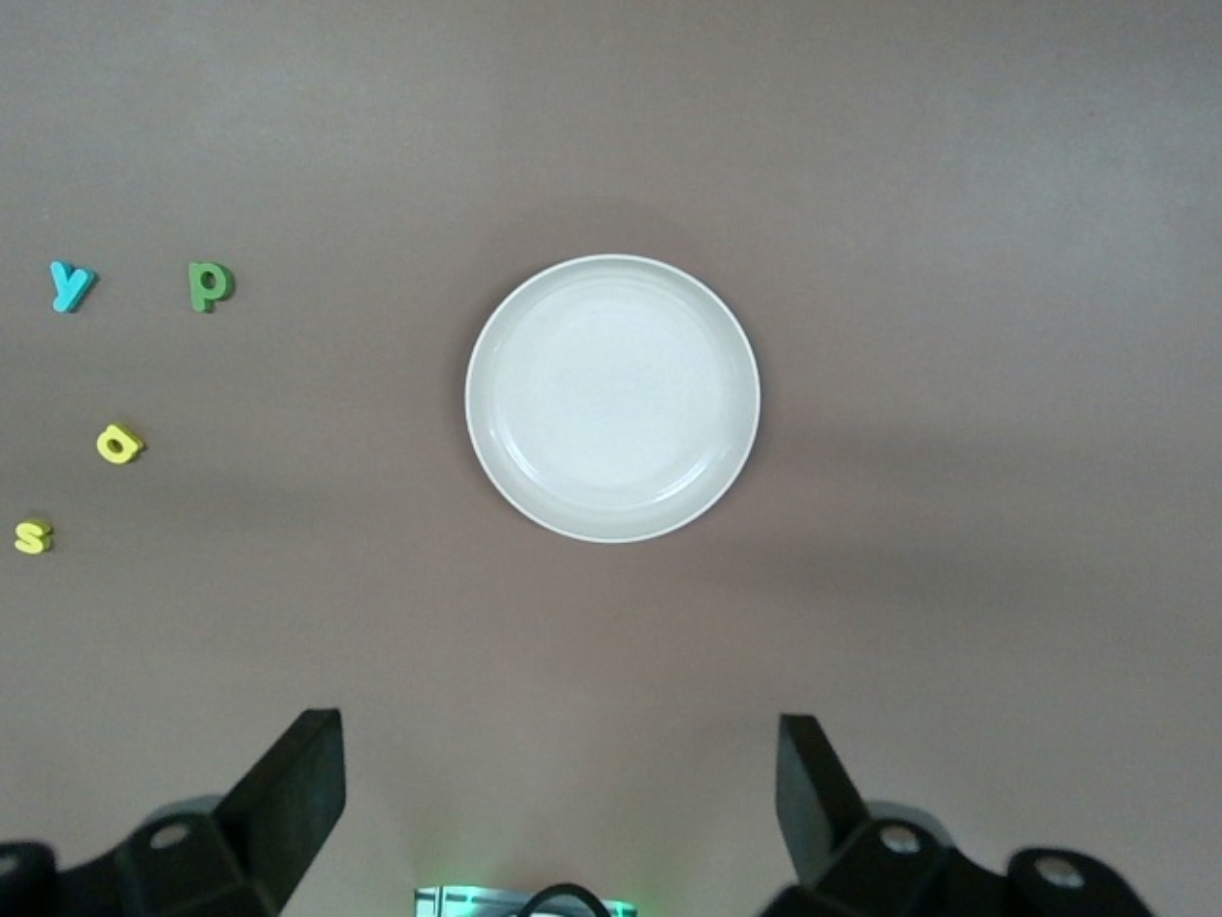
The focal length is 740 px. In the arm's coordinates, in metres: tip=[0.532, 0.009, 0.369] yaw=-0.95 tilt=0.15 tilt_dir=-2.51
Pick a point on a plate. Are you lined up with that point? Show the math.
Plate: pixel (613, 377)
Going straight down, the gripper lands at: (593, 409)
Offset right in the picture: about 0.015 m
Offset up in the picture: about 0.023 m
Picture right, in the arm's axes = (cos(yaw), sin(yaw)) = (cos(-0.95), sin(-0.95)) = (0.582, -0.813)
Picture up, in the arm's axes = (-sin(yaw), cos(yaw)) = (0.813, 0.582)
Move = offset right * picture right + offset up * picture up = 0.015 * (0.582, -0.813) + 0.023 * (0.813, 0.582) = (0.027, 0.001) m
Goal = tip + move = (0.532, 0.009) + (0.027, 0.001) = (0.559, 0.010) m
Length of the move = sqrt(0.027^2 + 0.001^2) = 0.027 m
Lined up (within 0.02 m)? 0.027 >= 0.02, so no
